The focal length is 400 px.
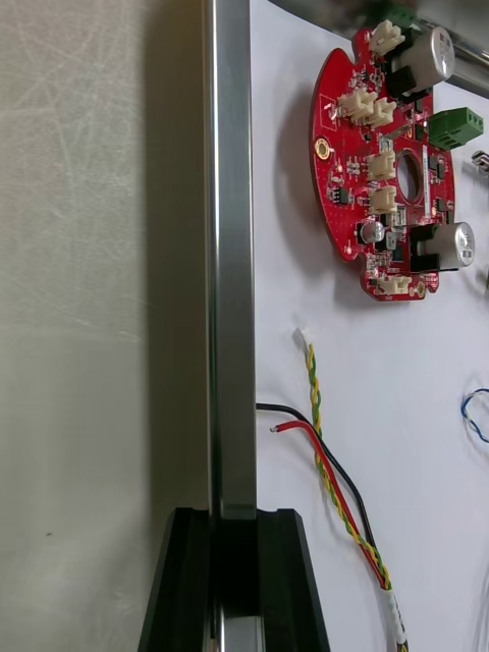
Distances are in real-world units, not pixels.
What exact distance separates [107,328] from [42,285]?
0.019 m

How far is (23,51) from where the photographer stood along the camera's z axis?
0.305 ft

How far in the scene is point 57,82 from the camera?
0.097 m

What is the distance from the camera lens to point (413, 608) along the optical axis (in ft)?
0.562

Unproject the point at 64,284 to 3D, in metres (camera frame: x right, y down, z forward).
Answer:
(-0.042, -0.010, 0.099)

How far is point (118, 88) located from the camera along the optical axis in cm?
10.3

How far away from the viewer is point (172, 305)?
0.370 feet

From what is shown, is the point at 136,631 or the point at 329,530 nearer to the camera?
the point at 136,631

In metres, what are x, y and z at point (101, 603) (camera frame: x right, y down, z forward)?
(-0.036, 0.074, 0.106)

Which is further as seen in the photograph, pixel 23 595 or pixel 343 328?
pixel 343 328

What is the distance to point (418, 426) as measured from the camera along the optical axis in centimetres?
16.9

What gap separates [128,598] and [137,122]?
12.9 cm

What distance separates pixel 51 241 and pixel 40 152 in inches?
0.84

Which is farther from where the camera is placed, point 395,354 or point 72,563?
point 395,354

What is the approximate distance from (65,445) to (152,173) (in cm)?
7.5

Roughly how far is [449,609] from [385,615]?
4.5cm

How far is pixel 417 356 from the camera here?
0.167m

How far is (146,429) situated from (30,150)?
76 mm

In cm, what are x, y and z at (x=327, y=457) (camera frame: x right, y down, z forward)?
(3.3, 4.8, 14.4)

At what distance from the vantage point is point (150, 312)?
10.9 cm

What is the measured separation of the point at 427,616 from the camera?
0.579ft
